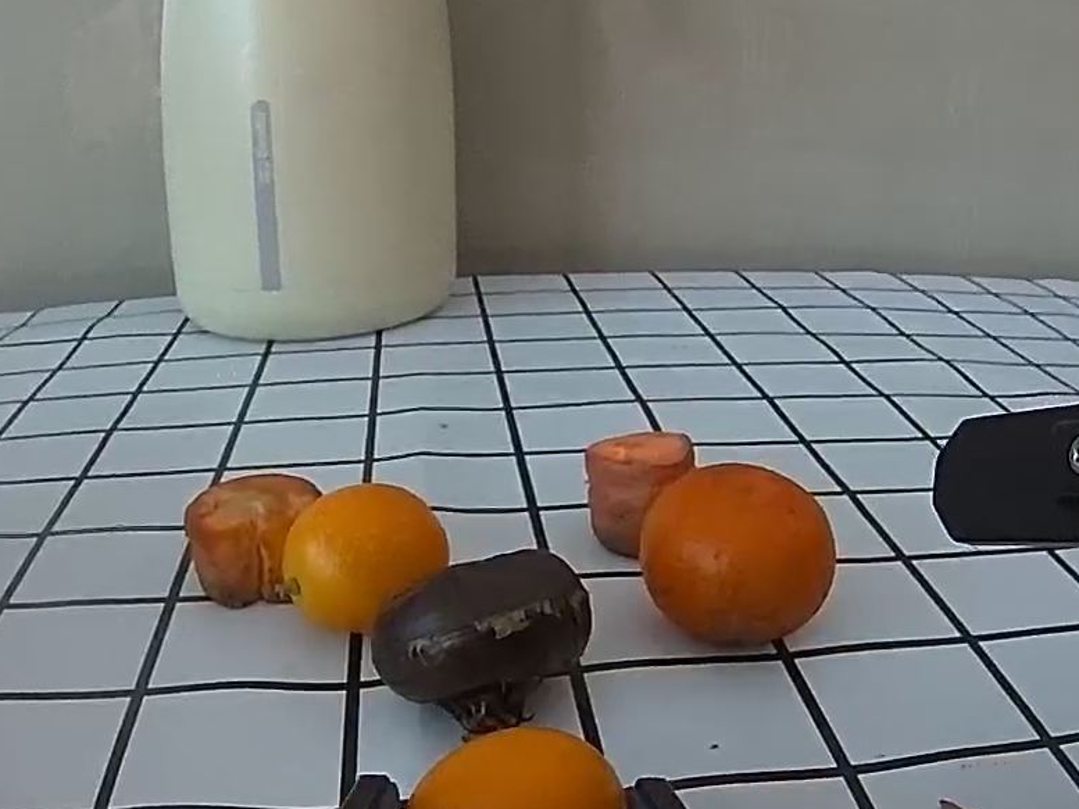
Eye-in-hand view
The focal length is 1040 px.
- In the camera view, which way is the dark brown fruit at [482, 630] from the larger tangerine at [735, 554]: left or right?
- left
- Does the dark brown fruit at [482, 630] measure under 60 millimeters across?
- yep
